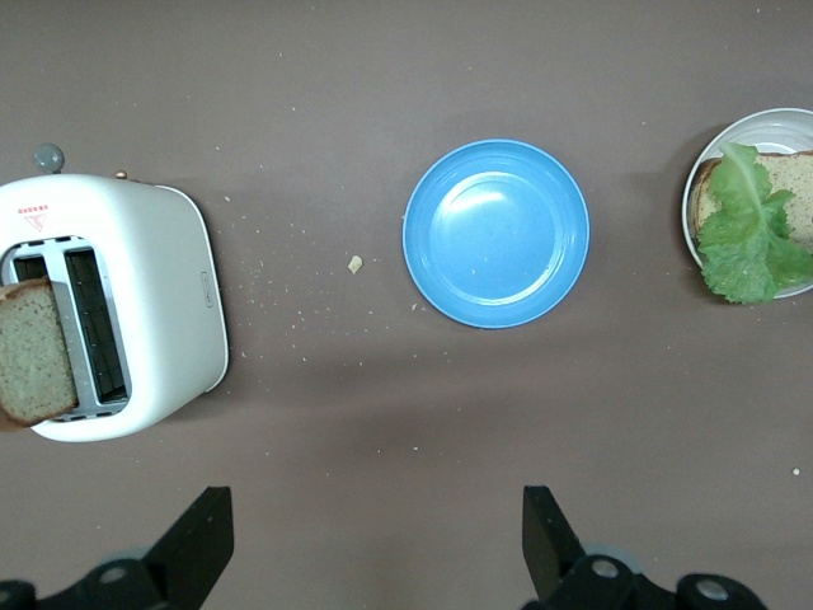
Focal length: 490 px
distance, fingertips to the toaster located at (122, 248): 13.2 inches
lateral correction for the toast slice located at (38, 390): Left
the blue plate located at (496, 221) horizontal side vs hand: Right
